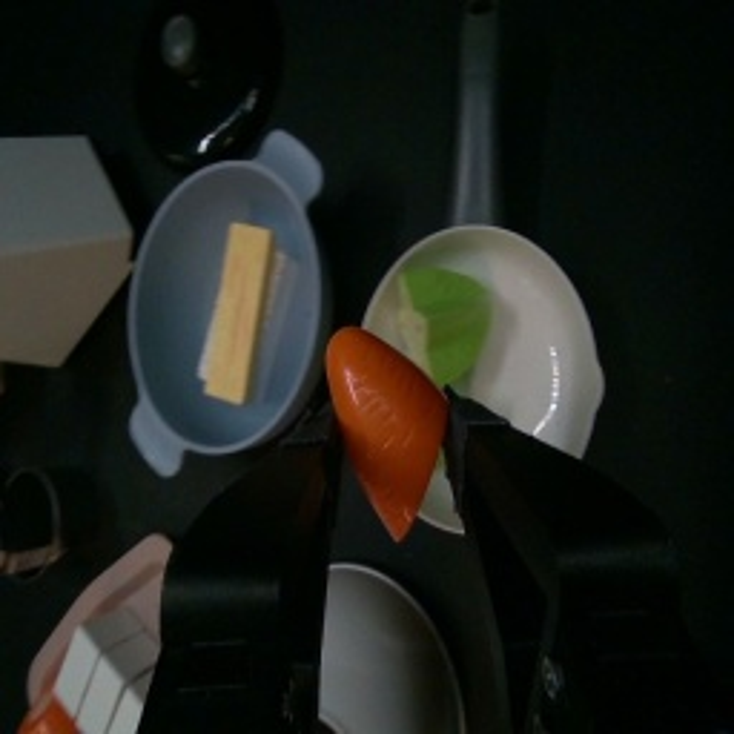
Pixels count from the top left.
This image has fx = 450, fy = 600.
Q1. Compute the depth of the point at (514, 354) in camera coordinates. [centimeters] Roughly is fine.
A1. 24 cm

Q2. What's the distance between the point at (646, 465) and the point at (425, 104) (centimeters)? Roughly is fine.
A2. 19 cm

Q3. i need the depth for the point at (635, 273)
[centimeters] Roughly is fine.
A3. 23 cm

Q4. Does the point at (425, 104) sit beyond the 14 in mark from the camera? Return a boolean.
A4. false

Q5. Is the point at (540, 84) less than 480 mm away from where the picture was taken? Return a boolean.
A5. true

